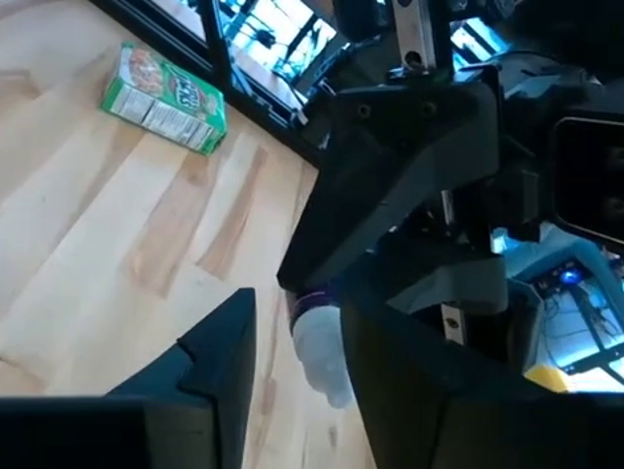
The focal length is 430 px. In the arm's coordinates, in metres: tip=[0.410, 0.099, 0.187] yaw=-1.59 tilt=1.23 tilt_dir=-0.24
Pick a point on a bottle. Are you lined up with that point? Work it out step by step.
Bottle: at (315, 311)
Spot straight below the gripper: (295, 321)
Error right in the picture ≈ 0.006 m
Error up in the picture ≈ 0.005 m
Picture right, in the arm's axes = (cos(yaw), sin(yaw)) = (cos(-1.59), sin(-1.59)) = (-0.019, -1.000)
Picture up, in the arm's axes = (-sin(yaw), cos(yaw)) = (1.000, -0.019)
Move = error right * picture right + error up * picture up = 0.006 * (-0.019, -1.000) + 0.005 * (1.000, -0.019) = (0.005, -0.006) m
Target = tip + move = (0.410, 0.099) + (0.005, -0.006) = (0.415, 0.093) m
Length of the move = sqrt(0.005^2 + (-0.006)^2) = 0.008 m
Lined up (within 0.02 m)? 0.008 < 0.02, so yes
